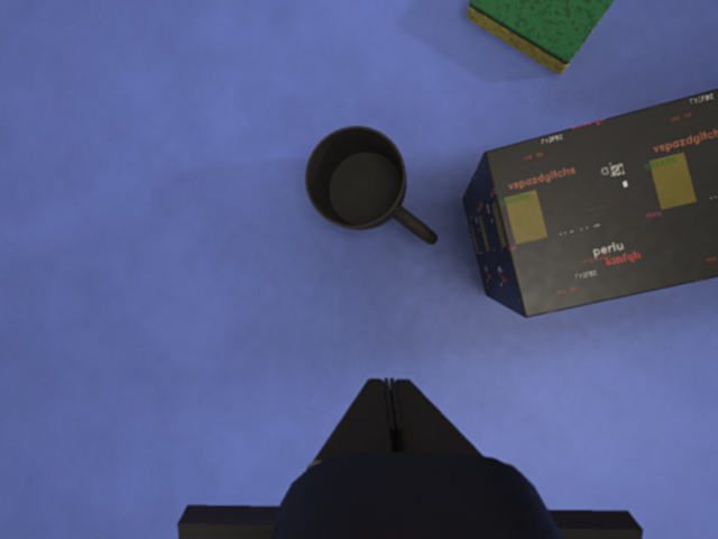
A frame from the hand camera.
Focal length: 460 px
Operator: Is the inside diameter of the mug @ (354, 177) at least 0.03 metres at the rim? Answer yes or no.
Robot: yes
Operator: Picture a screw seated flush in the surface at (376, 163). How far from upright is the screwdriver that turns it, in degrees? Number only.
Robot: 0
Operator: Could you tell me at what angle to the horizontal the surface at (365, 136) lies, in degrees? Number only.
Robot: 88
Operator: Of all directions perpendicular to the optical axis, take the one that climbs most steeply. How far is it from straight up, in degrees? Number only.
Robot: 81
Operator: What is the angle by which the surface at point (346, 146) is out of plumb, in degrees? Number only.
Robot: 5
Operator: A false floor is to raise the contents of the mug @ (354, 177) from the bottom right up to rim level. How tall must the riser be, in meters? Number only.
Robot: 0.06
